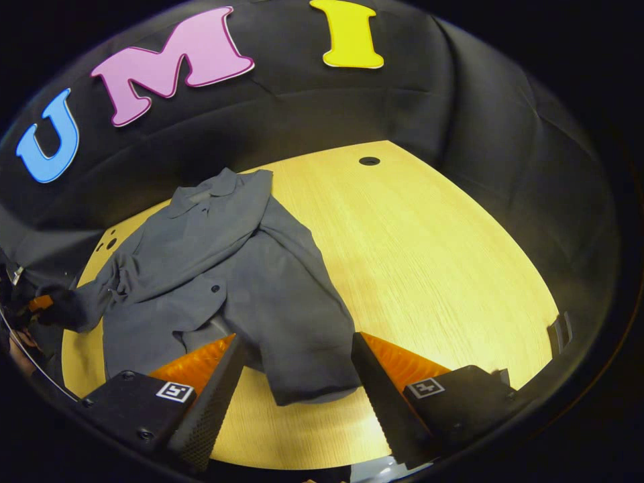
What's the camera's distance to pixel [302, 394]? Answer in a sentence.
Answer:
Pixel [302, 394] sits 0.149 m from the camera.
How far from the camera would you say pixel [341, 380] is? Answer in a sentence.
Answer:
Pixel [341, 380] has a depth from the camera of 0.161 m.
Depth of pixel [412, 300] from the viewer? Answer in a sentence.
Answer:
The distance between the lens and pixel [412, 300] is 0.234 m.
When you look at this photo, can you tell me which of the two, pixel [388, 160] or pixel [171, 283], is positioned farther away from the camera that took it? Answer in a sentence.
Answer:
Checking pixel [388, 160] against pixel [171, 283], the farther from the camera turns out to be pixel [388, 160].
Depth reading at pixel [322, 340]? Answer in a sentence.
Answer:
Pixel [322, 340] lies at roughly 0.197 m from the camera.
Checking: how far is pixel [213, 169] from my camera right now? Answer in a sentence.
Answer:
The depth of pixel [213, 169] is 0.531 m.
